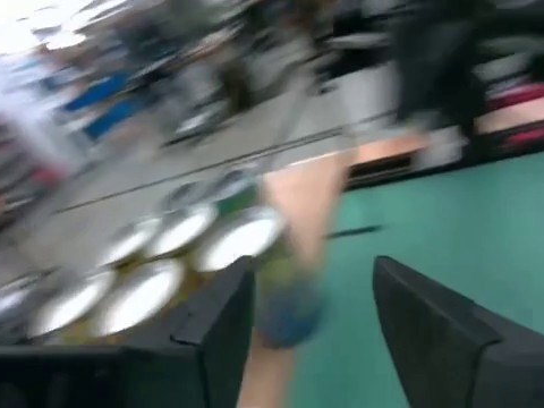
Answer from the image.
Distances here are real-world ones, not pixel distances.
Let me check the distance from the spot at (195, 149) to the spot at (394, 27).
about 392.7 cm
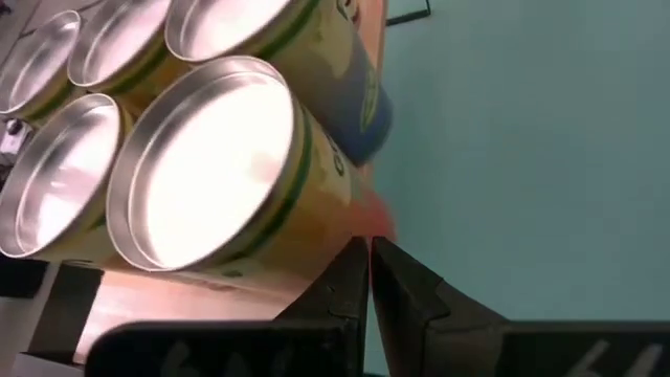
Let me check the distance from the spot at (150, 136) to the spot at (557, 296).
about 27.4 cm
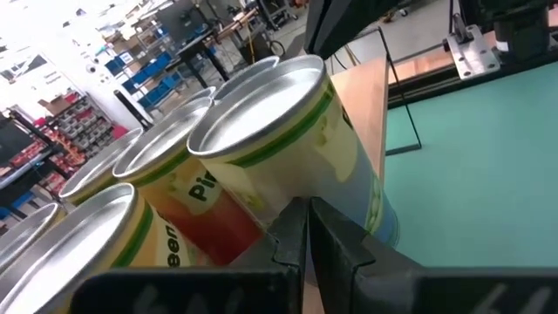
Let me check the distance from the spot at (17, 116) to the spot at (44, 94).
about 230.6 cm
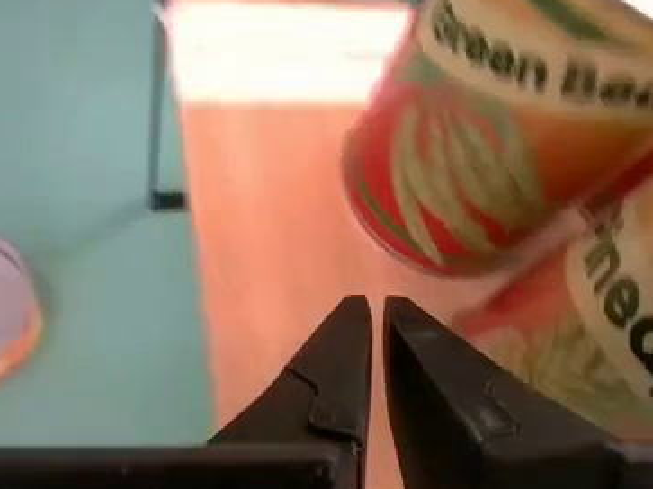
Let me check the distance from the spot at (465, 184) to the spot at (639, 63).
about 4.9 cm
